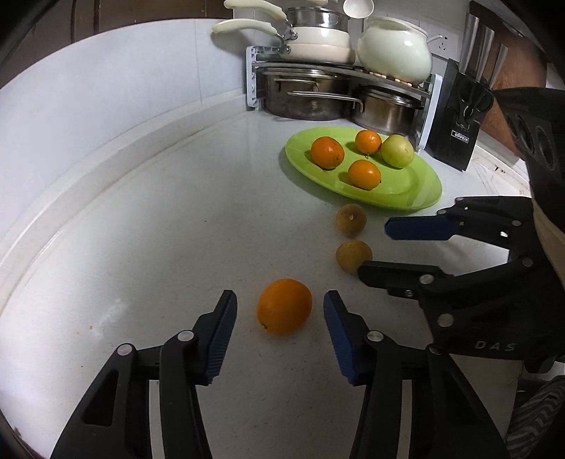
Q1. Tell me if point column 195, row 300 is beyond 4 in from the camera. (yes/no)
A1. yes

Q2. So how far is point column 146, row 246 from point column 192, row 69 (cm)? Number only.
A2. 34.7

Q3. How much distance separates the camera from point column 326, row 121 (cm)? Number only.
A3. 41.7

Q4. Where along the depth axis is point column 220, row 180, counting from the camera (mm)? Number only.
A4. 246

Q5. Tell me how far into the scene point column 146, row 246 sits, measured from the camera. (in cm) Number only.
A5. 17.7

